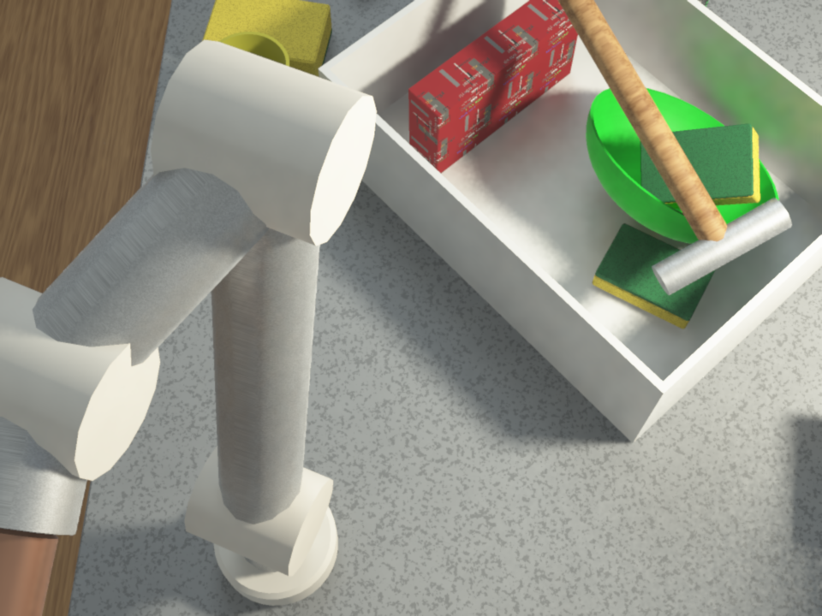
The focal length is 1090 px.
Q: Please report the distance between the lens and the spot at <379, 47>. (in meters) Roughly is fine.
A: Somewhere near 0.97m.
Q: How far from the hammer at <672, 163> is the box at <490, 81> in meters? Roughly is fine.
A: Looks like 0.19m.
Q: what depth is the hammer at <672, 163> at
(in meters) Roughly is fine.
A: Roughly 0.87m from the viewpoint.
